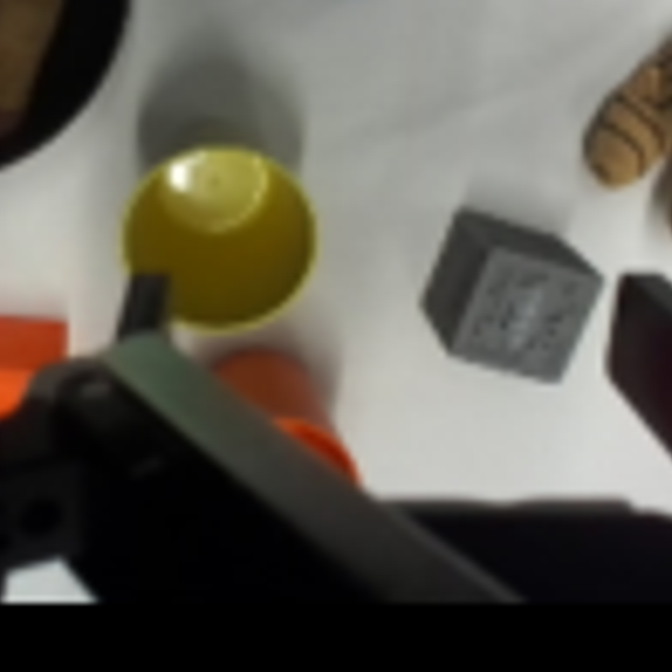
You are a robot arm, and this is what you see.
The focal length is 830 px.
[request] Find the depth of the grey cube at (510, 298). I need it in inches. Round it. Digits only.
[reply] 16
[request] For this image, determine the depth of the point at (353, 85). I need it in inches. Round it. Digits only.
[reply] 15
[request] The point at (312, 497) — depth, in inches? Round it. Digits only.
[reply] 3
